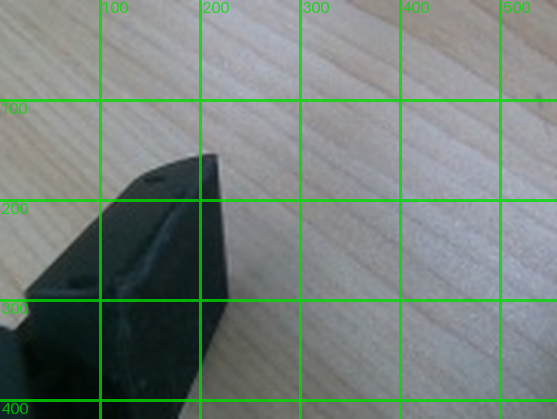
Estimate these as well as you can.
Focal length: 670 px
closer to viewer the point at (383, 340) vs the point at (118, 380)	The point at (118, 380).
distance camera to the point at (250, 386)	10 cm.
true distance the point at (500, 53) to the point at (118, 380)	10 cm.
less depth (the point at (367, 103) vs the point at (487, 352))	The point at (487, 352).
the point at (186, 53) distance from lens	13 cm.
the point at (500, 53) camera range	13 cm.
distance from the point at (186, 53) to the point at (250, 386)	6 cm.
